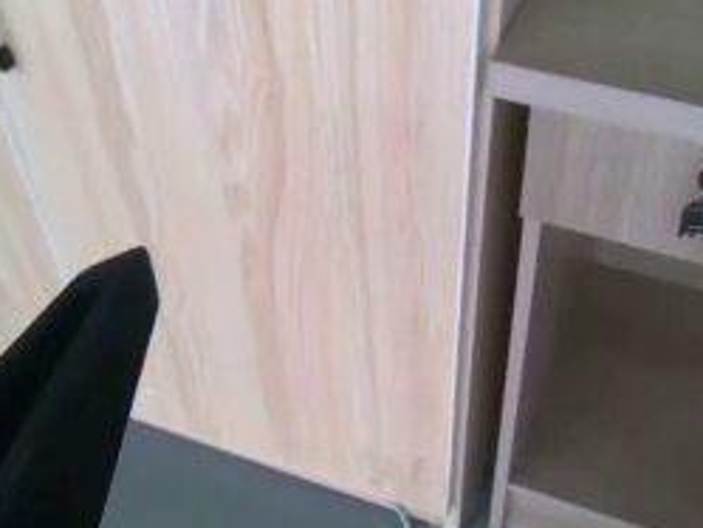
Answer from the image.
Input: Quick check: how far is the spot at (560, 35) from the spot at (506, 410)? Give it in m. Digits only.
Output: 0.382
Input: Which one is more distant from the lens: the spot at (506, 410) or the spot at (594, 182)?
Output: spot at (506, 410)
Input: How far is the spot at (681, 125) from where the picture was taken? Give it in m. Digits only.
Output: 0.554
Input: Tell me if the spot at (436, 303) is nearer to the camera than 0.5 metres. (Y/N)
Output: N
Input: From where this photo was taken, how far away is the spot at (173, 481)? Give it in m. Digits only.
Output: 1.087
